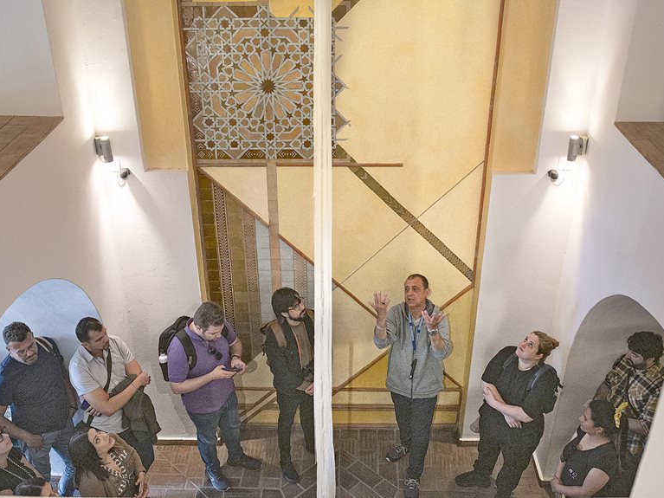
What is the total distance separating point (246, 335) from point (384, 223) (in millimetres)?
1594

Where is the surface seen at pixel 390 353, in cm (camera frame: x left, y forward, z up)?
(-45, 560, -81)

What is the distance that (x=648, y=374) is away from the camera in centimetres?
463

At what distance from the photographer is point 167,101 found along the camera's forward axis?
18.0ft

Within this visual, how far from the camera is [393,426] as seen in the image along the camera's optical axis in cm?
651

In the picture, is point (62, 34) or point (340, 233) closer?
point (62, 34)

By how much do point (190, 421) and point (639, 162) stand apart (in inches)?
165

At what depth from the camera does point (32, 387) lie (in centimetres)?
505

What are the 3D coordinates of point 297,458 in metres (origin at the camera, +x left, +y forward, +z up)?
(0.29, 6.17, -1.77)

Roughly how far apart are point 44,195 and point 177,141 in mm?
1182

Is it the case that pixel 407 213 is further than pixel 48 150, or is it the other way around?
pixel 407 213

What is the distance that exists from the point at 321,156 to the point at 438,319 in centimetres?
193

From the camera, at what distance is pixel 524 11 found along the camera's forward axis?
5.08 meters

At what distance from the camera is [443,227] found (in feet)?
19.3

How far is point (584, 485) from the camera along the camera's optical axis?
466 cm

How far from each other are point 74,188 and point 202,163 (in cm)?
99

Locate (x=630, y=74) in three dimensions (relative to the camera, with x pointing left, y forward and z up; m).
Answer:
(-1.96, 4.75, 1.14)

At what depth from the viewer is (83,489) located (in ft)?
14.8

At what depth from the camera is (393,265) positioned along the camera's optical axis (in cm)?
603

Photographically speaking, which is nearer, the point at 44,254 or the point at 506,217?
the point at 44,254

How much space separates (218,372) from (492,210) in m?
2.44
